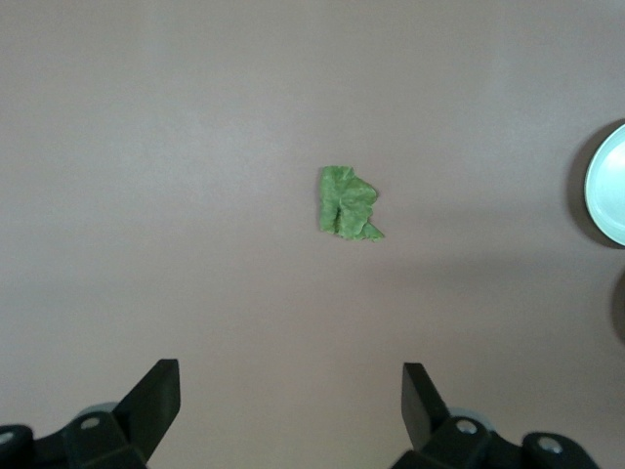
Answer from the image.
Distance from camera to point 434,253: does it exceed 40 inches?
No
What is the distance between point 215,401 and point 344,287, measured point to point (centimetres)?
Approx. 30.6 centimetres
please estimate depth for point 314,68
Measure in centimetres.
Approx. 56.6 centimetres
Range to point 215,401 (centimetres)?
Approx. 66.0 centimetres
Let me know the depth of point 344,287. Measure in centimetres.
Approx. 61.6 centimetres
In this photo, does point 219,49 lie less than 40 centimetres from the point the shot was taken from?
No
